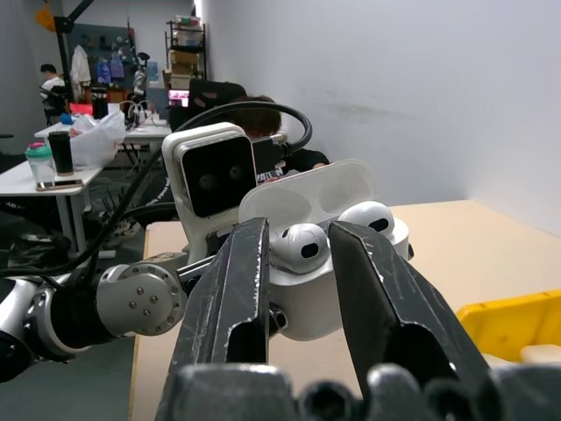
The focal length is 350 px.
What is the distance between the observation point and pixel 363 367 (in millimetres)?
71

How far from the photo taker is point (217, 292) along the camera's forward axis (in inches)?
2.50

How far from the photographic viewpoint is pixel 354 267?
3.06 inches

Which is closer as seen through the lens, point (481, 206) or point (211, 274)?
point (211, 274)

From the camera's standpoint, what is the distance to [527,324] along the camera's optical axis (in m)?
0.353

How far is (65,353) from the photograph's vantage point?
256 millimetres

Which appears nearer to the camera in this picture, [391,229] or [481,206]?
[391,229]

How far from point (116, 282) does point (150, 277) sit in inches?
1.07

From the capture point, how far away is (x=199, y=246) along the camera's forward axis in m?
0.202

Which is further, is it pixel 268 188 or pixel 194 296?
pixel 268 188

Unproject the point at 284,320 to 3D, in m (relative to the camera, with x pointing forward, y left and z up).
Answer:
(0.143, -0.004, -0.046)

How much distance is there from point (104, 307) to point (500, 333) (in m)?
0.368

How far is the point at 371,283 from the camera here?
0.223 ft

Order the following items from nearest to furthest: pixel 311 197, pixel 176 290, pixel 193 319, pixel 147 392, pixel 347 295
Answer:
pixel 193 319 → pixel 347 295 → pixel 311 197 → pixel 176 290 → pixel 147 392

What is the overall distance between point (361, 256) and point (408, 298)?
0.046ft

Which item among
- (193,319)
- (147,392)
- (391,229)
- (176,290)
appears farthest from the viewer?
(147,392)

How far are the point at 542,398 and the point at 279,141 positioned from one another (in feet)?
0.633

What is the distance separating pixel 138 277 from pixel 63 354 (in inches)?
3.52

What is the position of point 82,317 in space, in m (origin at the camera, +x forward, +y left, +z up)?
(0.250, 0.141, -0.078)

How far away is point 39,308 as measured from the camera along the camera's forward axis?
250 millimetres

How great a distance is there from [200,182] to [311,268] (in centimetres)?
8.4

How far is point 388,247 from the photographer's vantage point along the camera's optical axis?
0.074m

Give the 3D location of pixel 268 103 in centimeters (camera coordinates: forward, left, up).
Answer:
(26.7, 0.6, 8.2)
